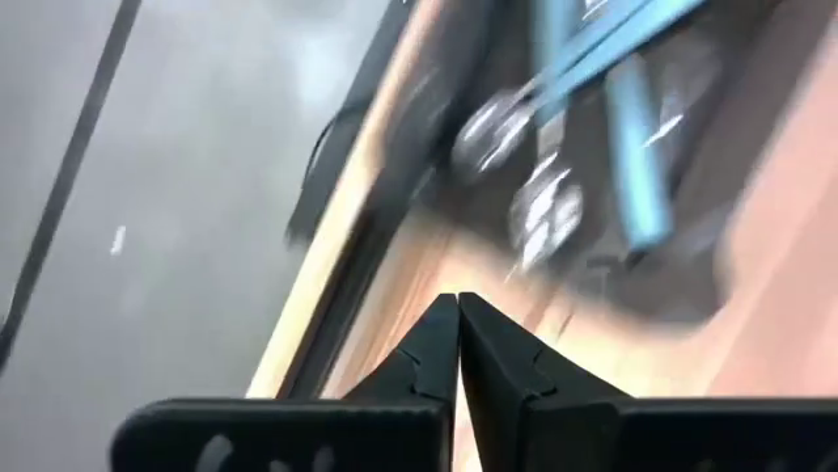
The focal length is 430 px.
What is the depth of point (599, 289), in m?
0.22
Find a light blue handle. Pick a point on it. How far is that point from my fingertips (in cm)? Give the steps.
Where the fingertips would meet: at (461, 314), depth ≈ 11.0 cm
Light blue handle: at (633, 122), depth ≈ 20.1 cm
Forward = object depth − fingertip depth = 20.1 − 11.0 = 9.1 cm
Right of the fingertips ≈ 9.0 cm
Down from the fingertips ≈ -7.5 cm
Distance = √(forward² + right² + down²) = √(9.1² + 9.0² + (-7.5)²) = 14.8 cm
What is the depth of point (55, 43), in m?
1.17
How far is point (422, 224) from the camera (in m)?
0.24
